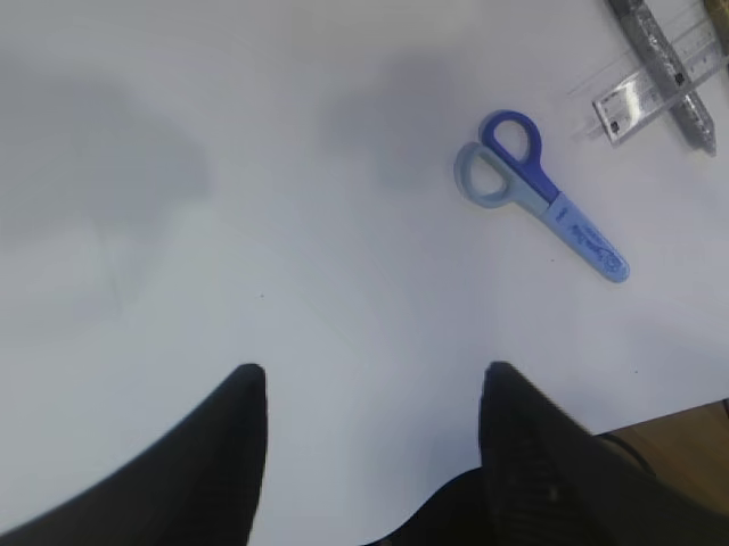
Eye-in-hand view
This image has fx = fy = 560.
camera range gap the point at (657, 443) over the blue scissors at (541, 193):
0.069 m
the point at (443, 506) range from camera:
0.287 m
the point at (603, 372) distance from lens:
0.309 m
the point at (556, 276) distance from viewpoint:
0.291 m
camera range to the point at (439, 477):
0.287 m
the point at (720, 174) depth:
0.312 m
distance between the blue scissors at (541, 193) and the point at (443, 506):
0.166 m
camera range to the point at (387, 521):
0.282 m
